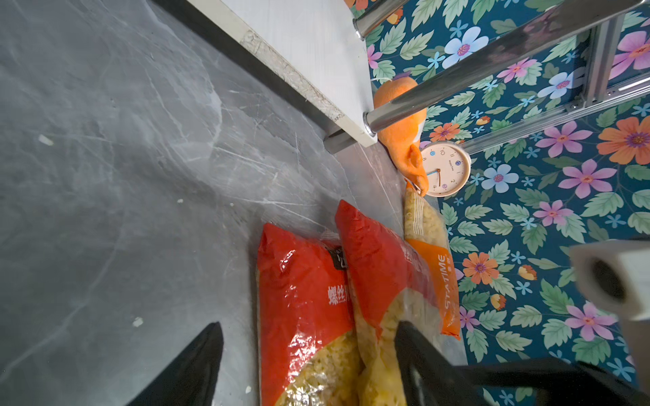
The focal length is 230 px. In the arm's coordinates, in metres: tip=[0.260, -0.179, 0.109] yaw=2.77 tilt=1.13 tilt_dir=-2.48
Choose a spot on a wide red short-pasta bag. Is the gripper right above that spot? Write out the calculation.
Wide red short-pasta bag: at (310, 361)
Spot straight below the gripper: (202, 329)
Offset right in the image ≈ 0.065 m
Offset up in the image ≈ -0.022 m
Image right, in the arm's axes = (cos(yaw), sin(yaw)) = (cos(2.77), sin(2.77)) = (-0.932, 0.363)
Image up, in the arm's axes = (-sin(yaw), cos(yaw)) = (-0.363, -0.932)
Move = offset right · image right + offset up · image up = 0.065 · (-0.932, 0.363) + (-0.022) · (-0.363, -0.932) = (-0.053, 0.044) m
Goal = tip + move = (0.260, -0.179) + (-0.053, 0.044) = (0.207, -0.135) m
Distance to move = √((-0.053)² + 0.044²) = 0.069 m
Lined up (within 0.02 m)? 0.069 ≥ 0.02, so no
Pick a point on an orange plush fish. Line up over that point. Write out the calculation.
Orange plush fish: at (400, 137)
Spot straight below the gripper: (202, 329)
Offset right in the image ≈ 0.285 m
Offset up in the image ≈ 0.293 m
Image right, in the arm's axes = (cos(yaw), sin(yaw)) = (cos(2.77), sin(2.77)) = (-0.932, 0.363)
Image up, in the arm's axes = (-sin(yaw), cos(yaw)) = (-0.363, -0.932)
Move = offset right · image right + offset up · image up = 0.285 · (-0.932, 0.363) + 0.293 · (-0.363, -0.932) = (-0.372, -0.170) m
Goal = tip + move = (0.260, -0.179) + (-0.372, -0.170) = (-0.112, -0.349) m
Distance to move = √((-0.372)² + (-0.170)²) = 0.409 m
Lined up before moving (within 0.02 m)? 0.409 ≥ 0.02, so no
